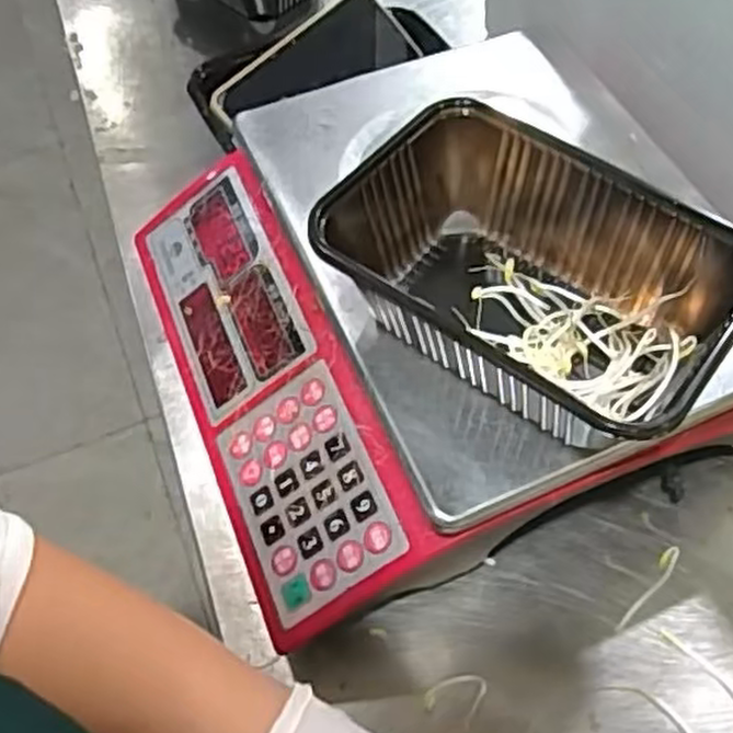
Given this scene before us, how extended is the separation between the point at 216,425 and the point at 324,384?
0.242ft

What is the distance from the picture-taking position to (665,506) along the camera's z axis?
46.2 cm

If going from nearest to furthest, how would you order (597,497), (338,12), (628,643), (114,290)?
(628,643) < (597,497) < (338,12) < (114,290)

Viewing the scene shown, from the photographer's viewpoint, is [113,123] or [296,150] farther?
[113,123]

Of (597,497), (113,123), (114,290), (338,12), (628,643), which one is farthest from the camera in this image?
(114,290)

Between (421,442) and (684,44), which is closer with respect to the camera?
(421,442)

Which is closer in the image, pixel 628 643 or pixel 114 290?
pixel 628 643

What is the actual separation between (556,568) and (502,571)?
0.099 ft

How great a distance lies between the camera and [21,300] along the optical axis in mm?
1808

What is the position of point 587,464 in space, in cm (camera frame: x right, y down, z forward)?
(10.2, 4.5, 36.7)

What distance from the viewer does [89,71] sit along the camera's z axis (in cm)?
74.9

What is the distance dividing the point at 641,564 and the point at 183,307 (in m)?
0.312

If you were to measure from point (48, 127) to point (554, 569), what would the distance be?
2006 millimetres

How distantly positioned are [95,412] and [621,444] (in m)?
1.367

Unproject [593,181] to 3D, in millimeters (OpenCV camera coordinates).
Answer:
(107, -87, 377)

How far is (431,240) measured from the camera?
1.425ft

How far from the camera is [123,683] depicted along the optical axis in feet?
1.060

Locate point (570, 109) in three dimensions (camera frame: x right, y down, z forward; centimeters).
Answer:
(12.6, -15.9, 49.8)

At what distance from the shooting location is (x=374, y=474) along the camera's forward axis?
405 mm

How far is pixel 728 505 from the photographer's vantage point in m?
0.458

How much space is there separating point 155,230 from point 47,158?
1660mm

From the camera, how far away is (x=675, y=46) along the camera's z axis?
1.590ft

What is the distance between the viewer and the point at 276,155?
49.2 centimetres
